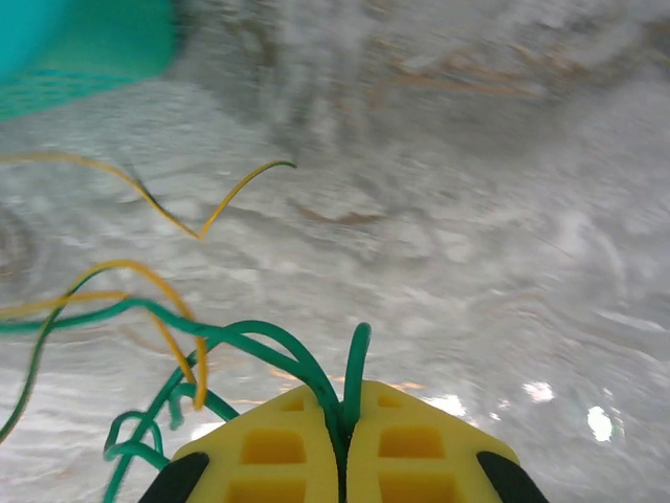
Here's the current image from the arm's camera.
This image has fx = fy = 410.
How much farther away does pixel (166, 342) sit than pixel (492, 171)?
2.9 centimeters
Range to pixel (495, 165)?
16.5 centimeters
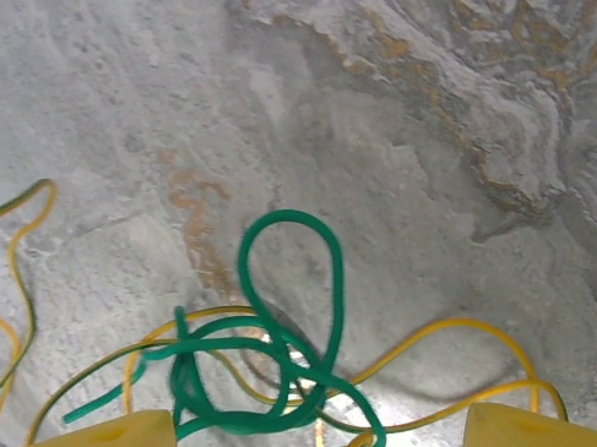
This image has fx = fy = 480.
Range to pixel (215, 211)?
14.4 centimeters
